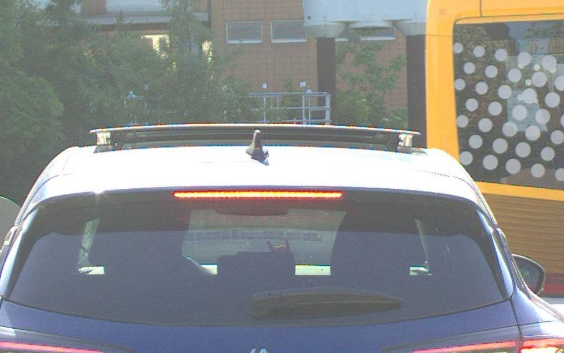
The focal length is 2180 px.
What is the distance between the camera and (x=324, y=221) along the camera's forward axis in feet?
17.3

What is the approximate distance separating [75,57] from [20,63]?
7.62 meters

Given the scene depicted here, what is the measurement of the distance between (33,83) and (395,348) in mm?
49720

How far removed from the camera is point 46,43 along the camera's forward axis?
6322 centimetres

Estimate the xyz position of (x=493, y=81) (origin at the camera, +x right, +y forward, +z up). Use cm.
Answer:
(191, 1965, 85)

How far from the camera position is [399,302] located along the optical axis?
504 centimetres

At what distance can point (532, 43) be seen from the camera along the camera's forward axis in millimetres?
21831

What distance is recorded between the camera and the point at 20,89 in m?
53.5

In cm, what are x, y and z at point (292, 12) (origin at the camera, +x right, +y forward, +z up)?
(37, 7955, 595)

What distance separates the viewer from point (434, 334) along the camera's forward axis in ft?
16.2

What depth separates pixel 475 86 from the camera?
2208 centimetres

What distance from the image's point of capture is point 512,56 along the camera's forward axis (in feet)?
72.4

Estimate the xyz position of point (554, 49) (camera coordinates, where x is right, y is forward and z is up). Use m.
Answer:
(2.75, 21.93, 1.27)

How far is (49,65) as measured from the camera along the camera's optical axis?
2412 inches
